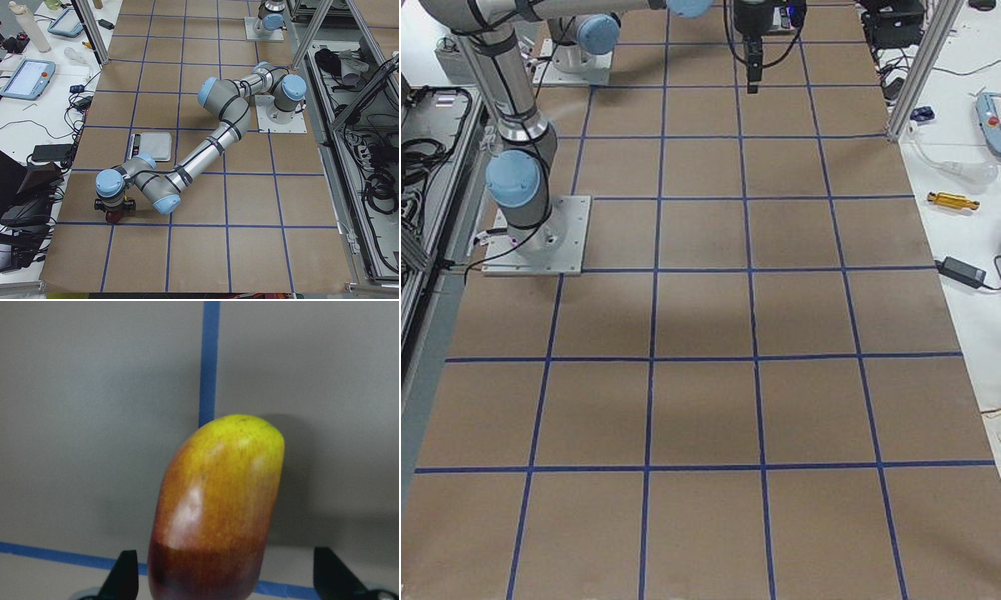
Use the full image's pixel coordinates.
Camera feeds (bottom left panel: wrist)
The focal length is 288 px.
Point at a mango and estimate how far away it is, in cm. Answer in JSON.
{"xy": [218, 513], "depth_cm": 13.2}
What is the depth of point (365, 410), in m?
0.160
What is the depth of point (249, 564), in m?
0.140
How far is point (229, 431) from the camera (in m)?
0.134
